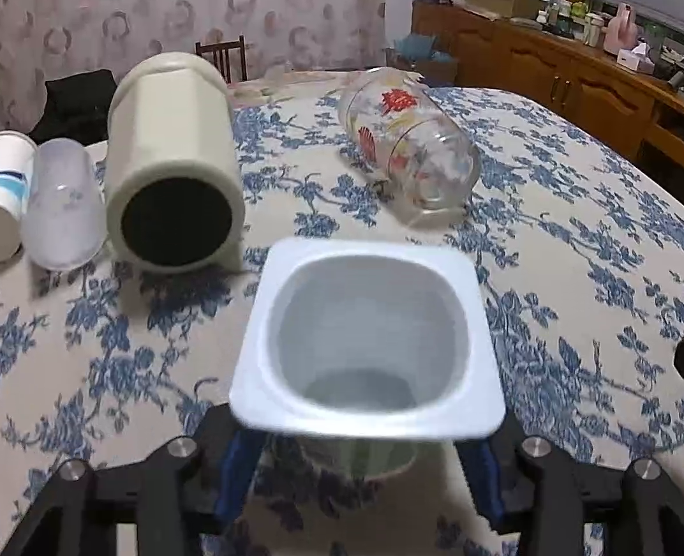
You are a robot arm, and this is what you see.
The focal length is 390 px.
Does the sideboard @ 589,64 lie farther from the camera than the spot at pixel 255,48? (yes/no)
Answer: No
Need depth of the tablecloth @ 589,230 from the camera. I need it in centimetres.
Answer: 22.6
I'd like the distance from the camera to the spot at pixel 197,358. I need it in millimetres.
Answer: 156
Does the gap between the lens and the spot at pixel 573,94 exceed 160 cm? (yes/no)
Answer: No
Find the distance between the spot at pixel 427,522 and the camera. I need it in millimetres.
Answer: 110
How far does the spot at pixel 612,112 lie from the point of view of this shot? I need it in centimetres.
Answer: 98.8
